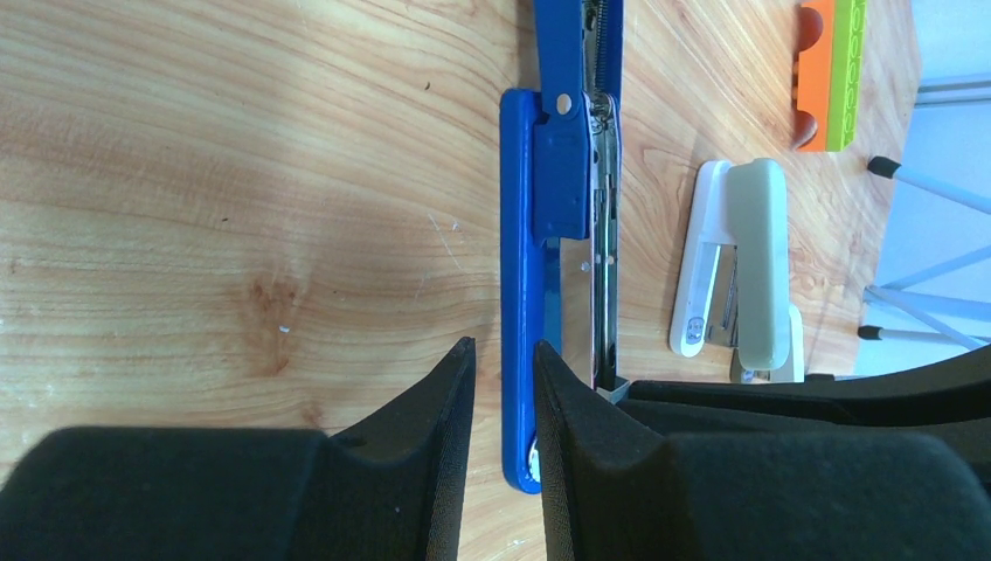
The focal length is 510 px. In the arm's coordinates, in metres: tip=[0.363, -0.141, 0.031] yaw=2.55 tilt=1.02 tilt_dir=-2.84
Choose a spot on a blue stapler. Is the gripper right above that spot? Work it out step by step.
Blue stapler: pixel (559, 122)
Going straight down, the gripper lands at: (452, 334)
Gap right in the image ~ 0.024 m
Gap up in the image ~ 0.068 m
Image right, in the arm's axes = (cos(yaw), sin(yaw)) = (cos(2.55), sin(2.55)) = (-0.830, 0.558)
Image up, in the arm's axes = (-sin(yaw), cos(yaw)) = (-0.558, -0.830)
Move = gap right * image right + gap up * image up = 0.024 * (-0.830, 0.558) + 0.068 * (-0.558, -0.830) = (-0.058, -0.043) m
Target = tip + move = (0.363, -0.141) + (-0.058, -0.043) = (0.305, -0.184) m
Distance to move = sqrt((-0.058)**2 + (-0.043)**2) = 0.072 m
Lined up (within 0.02 m)? 0.072 >= 0.02, so no
